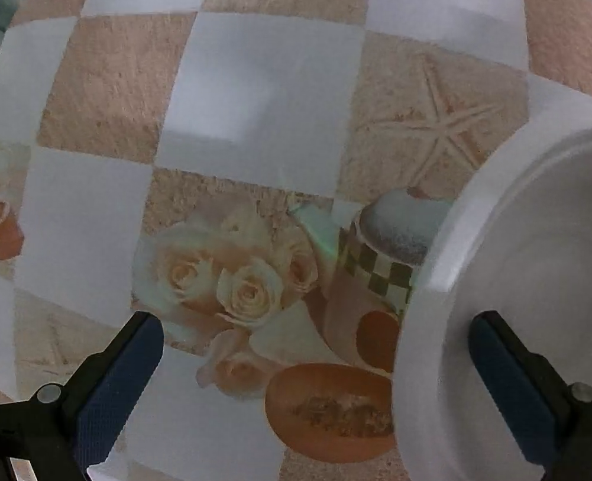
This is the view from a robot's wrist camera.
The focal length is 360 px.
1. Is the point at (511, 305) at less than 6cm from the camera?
no
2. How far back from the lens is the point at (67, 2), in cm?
Its depth is about 13.3cm.
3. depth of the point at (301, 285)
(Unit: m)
About 0.126m from the camera.
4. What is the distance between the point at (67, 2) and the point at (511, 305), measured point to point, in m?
roughly 0.249m
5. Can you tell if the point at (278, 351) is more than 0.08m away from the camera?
yes
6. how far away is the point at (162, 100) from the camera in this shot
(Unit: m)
Roughly 0.128m from the viewpoint.
